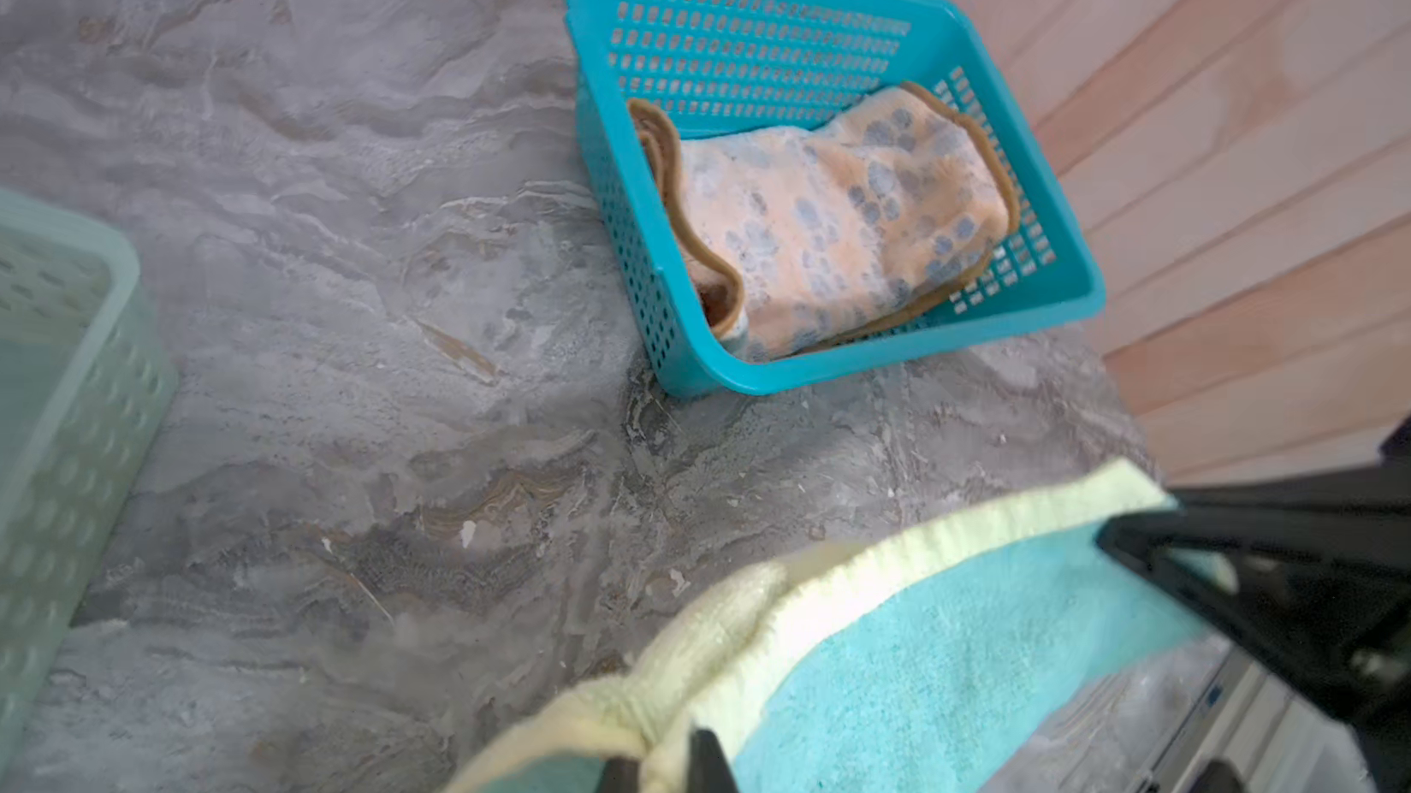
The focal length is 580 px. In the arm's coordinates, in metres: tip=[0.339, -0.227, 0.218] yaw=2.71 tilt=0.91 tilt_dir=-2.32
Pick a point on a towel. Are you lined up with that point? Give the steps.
Towel: pixel (838, 225)
Going straight down, the gripper lands at: (497, 717)
Offset right in the picture ≈ 0.218 m
Offset up in the picture ≈ 0.314 m
Picture right, in the arm's axes = (cos(yaw), sin(yaw)) = (cos(2.71), sin(2.71)) = (-0.908, 0.418)
Picture up, in the arm's axes = (-sin(yaw), cos(yaw)) = (-0.418, -0.908)
Move = offset right × picture right + offset up × picture up = 0.218 × (-0.908, 0.418) + 0.314 × (-0.418, -0.908) = (-0.329, -0.194) m
Goal = tip + move = (0.339, -0.227) + (-0.329, -0.194) = (0.010, -0.421) m
Distance to move = √((-0.329)² + (-0.194)²) = 0.382 m
Lined up (within 0.02 m)? 0.382 ≥ 0.02, so no
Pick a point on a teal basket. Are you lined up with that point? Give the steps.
Teal basket: pixel (752, 40)
Going straight down, the gripper lands at: (497, 717)
Offset right in the picture ≈ 0.120 m
Offset up in the picture ≈ 0.391 m
Picture right, in the arm's axes = (cos(yaw), sin(yaw)) = (cos(2.71), sin(2.71)) = (-0.908, 0.418)
Picture up, in the arm's axes = (-sin(yaw), cos(yaw)) = (-0.418, -0.908)
Move = offset right × picture right + offset up × picture up = 0.120 × (-0.908, 0.418) + 0.391 × (-0.418, -0.908) = (-0.272, -0.305) m
Goal = tip + move = (0.339, -0.227) + (-0.272, -0.305) = (0.067, -0.532) m
Distance to move = √((-0.272)² + (-0.305)²) = 0.409 m
Lined up (within 0.02 m)? 0.409 ≥ 0.02, so no
